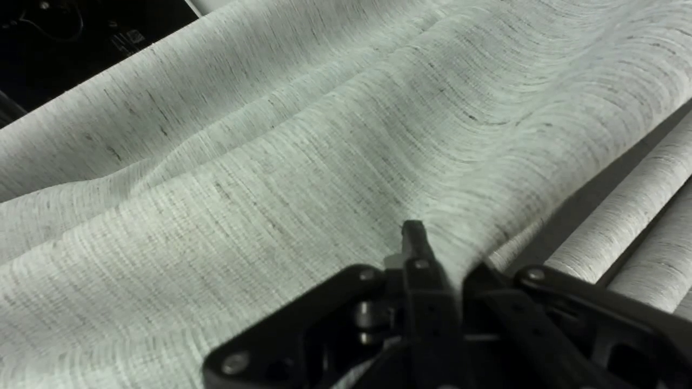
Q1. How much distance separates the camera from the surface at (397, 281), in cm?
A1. Approx. 12.6 cm

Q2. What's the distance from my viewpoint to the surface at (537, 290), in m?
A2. Approx. 0.114 m

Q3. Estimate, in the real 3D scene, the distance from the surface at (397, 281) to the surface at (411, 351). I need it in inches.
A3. Approx. 1.7 in

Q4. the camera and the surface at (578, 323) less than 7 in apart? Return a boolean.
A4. True

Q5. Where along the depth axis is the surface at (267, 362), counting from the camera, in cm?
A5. Approx. 8.7 cm

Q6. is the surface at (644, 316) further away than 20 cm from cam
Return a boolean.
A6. False

